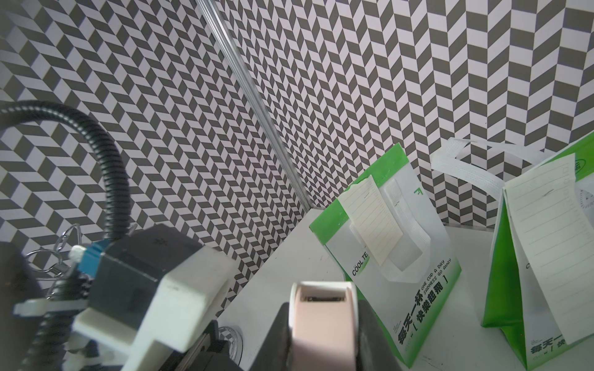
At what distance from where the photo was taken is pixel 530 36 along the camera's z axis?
0.267 m

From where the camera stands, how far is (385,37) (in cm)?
36.1

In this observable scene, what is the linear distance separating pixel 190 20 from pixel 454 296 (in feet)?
2.742

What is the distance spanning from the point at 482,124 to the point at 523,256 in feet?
0.799

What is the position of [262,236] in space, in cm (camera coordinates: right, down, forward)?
(-17.4, 13.4, 71.1)

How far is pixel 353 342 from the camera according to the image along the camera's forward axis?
0.073 m

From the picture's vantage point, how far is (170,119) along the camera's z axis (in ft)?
1.666

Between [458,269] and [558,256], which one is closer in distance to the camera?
[558,256]

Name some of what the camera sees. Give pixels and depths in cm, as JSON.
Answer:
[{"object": "pink-and-white stapler", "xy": [323, 321], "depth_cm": 7.5}, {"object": "receipt", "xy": [370, 221], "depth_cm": 29.7}]

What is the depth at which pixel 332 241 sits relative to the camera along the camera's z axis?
0.269 m

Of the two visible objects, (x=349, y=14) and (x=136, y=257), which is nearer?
(x=136, y=257)

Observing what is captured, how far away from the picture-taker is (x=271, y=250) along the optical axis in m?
0.740

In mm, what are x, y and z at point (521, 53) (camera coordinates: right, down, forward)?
(280, -179, 280)

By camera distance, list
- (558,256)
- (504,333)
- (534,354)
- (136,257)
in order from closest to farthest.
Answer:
(136,257) → (558,256) → (534,354) → (504,333)

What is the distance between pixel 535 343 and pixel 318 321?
0.341m

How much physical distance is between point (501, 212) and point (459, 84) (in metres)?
0.238

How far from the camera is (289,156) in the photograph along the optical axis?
732mm

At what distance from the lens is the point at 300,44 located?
18.08 inches
